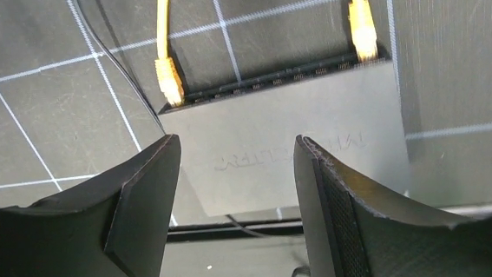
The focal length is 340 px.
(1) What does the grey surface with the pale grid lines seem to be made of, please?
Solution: It seems to be made of tiles, with lighter grout between them.
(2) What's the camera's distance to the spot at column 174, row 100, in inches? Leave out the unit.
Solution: 9.6
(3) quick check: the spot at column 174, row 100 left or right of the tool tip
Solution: left
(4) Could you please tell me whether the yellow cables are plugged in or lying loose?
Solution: The yellow cables appear to be plugged into the edge of the grey box.
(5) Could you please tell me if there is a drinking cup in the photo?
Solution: No, there is no drinking cup in the photo.
